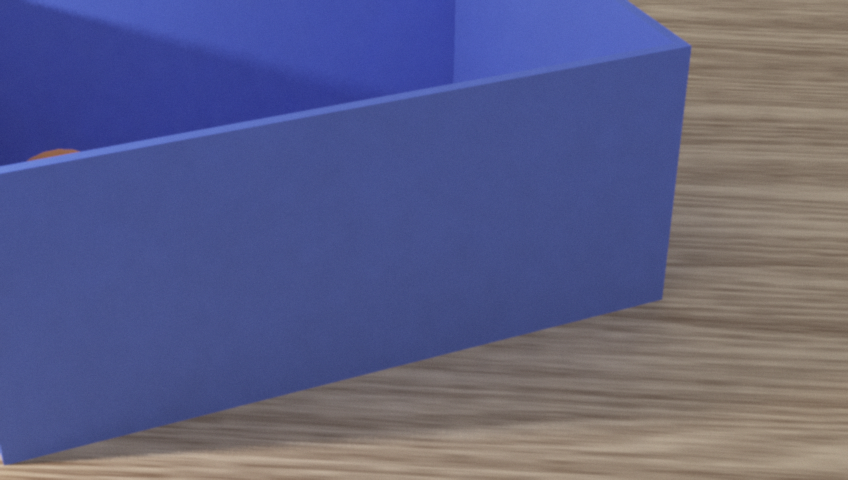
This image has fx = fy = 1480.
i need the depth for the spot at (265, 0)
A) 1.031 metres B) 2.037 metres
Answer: A)
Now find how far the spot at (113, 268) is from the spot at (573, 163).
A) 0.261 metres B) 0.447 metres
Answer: A)
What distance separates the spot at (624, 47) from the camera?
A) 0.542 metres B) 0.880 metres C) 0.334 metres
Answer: B)
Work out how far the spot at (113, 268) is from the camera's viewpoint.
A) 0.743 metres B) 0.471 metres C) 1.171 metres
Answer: A)
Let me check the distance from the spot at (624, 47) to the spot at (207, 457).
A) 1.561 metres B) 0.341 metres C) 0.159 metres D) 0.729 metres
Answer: B)
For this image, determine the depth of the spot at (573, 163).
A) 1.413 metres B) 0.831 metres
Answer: B)
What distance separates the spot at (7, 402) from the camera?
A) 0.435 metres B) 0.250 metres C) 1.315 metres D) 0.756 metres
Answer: D)
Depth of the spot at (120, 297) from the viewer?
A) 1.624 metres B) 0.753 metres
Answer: B)
